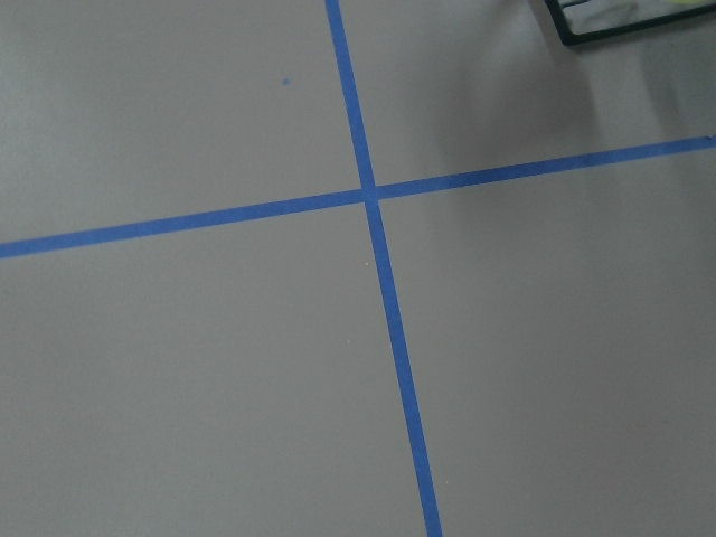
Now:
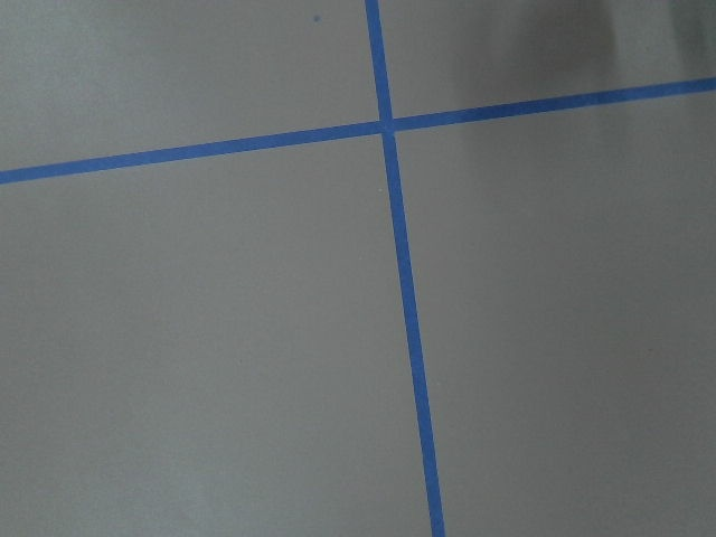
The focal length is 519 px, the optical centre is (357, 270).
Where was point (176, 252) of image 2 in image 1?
[129, 347]
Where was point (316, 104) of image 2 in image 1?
[290, 172]
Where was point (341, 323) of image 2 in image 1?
[331, 419]
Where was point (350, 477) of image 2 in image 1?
out of view
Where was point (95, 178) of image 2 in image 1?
[28, 263]
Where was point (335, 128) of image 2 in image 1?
[312, 197]
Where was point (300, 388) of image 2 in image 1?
[286, 502]
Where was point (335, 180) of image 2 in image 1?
[315, 255]
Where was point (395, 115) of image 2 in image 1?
[377, 183]
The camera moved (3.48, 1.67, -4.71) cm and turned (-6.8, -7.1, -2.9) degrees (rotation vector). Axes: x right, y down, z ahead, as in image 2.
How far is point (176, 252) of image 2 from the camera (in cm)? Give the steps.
Same point in image 1: (129, 347)
Lens distortion: small
Corrected for the turn = (129, 347) rotated by (6.8, 7.1, 2.9) degrees = (202, 273)
Parallax in x = 202 - 176 = 26 px
Pixels from centre = 202 - 357 = -155 px
Depth = (focal length × move right - pixels from centre × move ahead) / parallax = (519 × 3.48 - (-155) × (-4.71)) / 26 = (1806.12 - 730.05) / 26 = 1076.07 / 26 = 41.4 cm
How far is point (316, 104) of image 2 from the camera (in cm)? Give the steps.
Same point in image 1: (290, 172)
Lens distortion: small
Corrected for the turn = (290, 172) rotated by (6.8, 7.1, 2.9) degrees = (360, 106)
Parallax in x = 360 - 316 = 44 px
Pixels from centre = 360 - 357 = 3 px
Depth = (focal length × move right - pixels from centre × move ahead) / parallax = (519 × 3.48 - 3 × (-4.71)) / 44 = (1806.12 - (-14.13)) / 44 = 1820.25 / 44 = 41.4 cm
